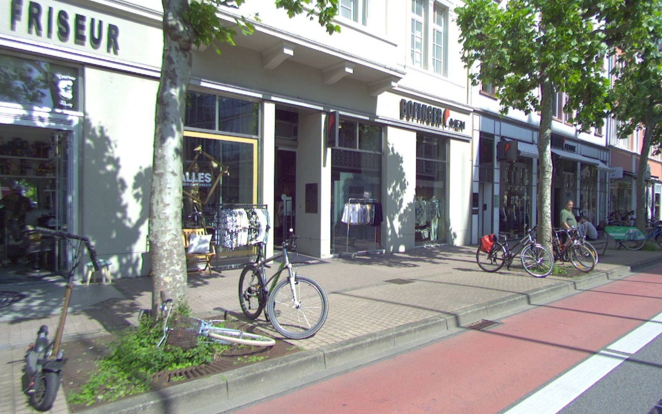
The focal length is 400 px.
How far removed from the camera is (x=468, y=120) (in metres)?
15.3

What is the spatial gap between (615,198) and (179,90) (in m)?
36.0

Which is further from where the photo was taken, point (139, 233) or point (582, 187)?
point (582, 187)

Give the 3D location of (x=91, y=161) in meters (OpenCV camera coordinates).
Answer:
(-4.34, -0.79, 7.48)

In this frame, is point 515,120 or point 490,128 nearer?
point 490,128

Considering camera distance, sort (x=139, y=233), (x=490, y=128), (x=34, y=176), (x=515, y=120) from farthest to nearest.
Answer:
(x=515, y=120) > (x=490, y=128) > (x=34, y=176) > (x=139, y=233)

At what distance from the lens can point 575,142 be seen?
2175 cm

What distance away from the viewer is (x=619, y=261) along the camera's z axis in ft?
35.1

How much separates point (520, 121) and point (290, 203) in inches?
445

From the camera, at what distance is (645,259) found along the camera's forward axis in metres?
11.4

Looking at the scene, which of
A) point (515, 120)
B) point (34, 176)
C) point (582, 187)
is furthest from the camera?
point (582, 187)

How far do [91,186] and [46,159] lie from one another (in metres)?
4.56

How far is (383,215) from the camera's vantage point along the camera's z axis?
38.2ft

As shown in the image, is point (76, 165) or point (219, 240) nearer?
point (76, 165)

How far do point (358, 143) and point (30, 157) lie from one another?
336 inches

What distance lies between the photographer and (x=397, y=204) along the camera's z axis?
12.7 m

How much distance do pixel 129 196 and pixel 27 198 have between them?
3.50 metres

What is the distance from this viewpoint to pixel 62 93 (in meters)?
7.29

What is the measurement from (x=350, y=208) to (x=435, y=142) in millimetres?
5474

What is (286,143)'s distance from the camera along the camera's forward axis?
37.8 feet

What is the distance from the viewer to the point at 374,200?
12.3m

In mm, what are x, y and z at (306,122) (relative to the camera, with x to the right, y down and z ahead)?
(-674, -2289, 11412)

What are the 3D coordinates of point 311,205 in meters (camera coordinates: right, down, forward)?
(-0.53, -0.03, 11.19)
